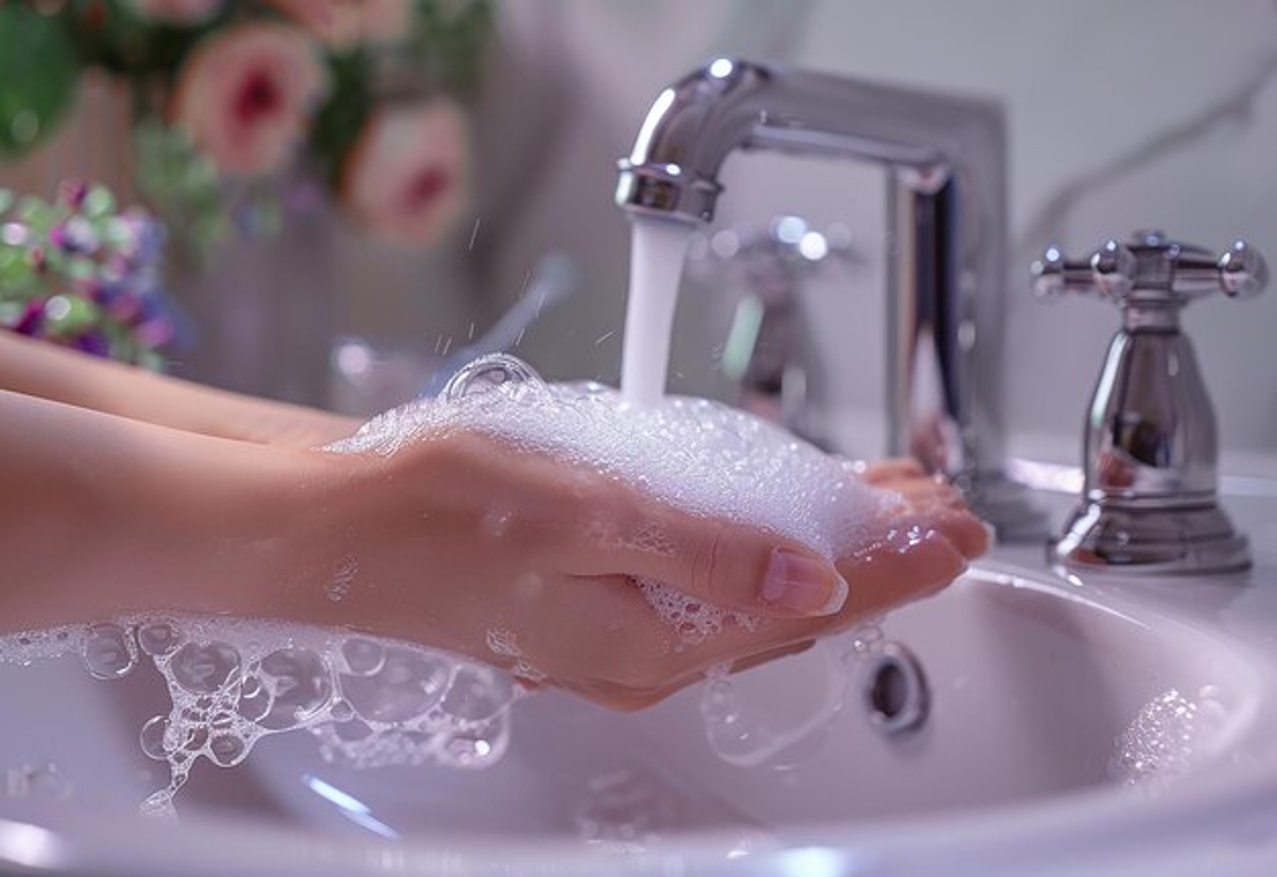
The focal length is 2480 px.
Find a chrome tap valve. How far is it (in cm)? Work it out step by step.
Position in the image: (1151, 410)
Edges: (1151, 231), (1151, 570)
Apparent size = 570 - 231 = 339 px
Actual size ≈ 9.5 cm
Distance = focal length * actual size / apparent size = 2480 * 9.5 / 339 = 69.5 cm
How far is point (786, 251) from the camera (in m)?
0.896
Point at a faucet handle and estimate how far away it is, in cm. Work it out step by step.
Position in the image: (1153, 270)
Edges: (1033, 272), (1267, 270)
Apparent size = sqrt((1267 - 1033)^2 + (272 - 270)^2) = 234 px
Actual size ≈ 6.5 cm
Distance = focal length * actual size / apparent size = 2480 * 6.5 / 234 = 68.9 cm
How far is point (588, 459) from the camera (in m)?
0.609
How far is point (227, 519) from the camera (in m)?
0.598
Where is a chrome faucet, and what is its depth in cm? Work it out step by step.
Position in the image: (918, 247)
Edges: (727, 60), (1037, 529)
Apparent size = sqrt((1037 - 727)^2 + (529 - 60)^2) = 562 px
Actual size ≈ 17.7 cm
Distance = focal length * actual size / apparent size = 2480 * 17.7 / 562 = 78.1 cm
